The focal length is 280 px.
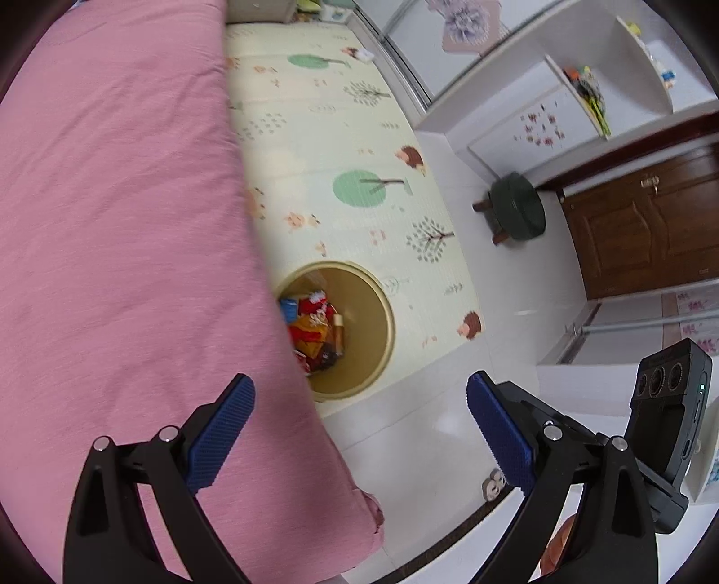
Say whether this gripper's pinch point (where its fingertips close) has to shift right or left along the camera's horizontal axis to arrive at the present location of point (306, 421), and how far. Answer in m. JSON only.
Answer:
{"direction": "left", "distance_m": 0.056}

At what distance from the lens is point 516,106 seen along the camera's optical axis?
0.820 meters

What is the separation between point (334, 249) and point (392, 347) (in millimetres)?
406

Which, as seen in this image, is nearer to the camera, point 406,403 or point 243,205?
point 243,205

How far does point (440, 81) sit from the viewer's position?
35.47 inches

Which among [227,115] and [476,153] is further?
[476,153]

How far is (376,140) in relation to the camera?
1.005m

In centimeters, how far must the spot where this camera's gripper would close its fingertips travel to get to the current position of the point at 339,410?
75.6

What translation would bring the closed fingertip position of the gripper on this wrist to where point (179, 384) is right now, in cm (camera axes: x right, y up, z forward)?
(-16.8, -4.4, 8.0)

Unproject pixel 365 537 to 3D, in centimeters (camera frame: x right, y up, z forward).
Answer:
(0.6, -30.1, 25.5)

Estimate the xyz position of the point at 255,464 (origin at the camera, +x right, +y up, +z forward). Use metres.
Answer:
(-0.104, -0.161, 0.224)

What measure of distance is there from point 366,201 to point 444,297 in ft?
1.530

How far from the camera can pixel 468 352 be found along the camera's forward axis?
108.0cm

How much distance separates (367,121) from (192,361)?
1.147 metres

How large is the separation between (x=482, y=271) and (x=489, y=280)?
63 millimetres

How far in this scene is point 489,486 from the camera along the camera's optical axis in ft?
3.414

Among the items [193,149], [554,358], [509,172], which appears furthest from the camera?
[554,358]

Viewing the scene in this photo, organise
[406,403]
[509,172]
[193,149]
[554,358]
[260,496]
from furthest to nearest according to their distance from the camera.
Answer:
[554,358], [509,172], [406,403], [193,149], [260,496]

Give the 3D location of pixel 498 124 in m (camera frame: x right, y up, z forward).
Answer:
(0.623, 0.793, 0.945)

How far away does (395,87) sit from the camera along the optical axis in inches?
42.45

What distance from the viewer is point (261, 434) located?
0.235 m

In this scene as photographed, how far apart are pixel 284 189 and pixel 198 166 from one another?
0.612 metres

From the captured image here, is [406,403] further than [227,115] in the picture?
Yes

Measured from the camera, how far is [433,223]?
106.7 cm

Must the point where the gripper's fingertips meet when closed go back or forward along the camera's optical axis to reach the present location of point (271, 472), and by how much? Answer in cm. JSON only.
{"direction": "forward", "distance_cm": 9.8}

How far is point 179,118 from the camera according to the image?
23.2 centimetres

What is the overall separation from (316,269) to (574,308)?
205.4 cm
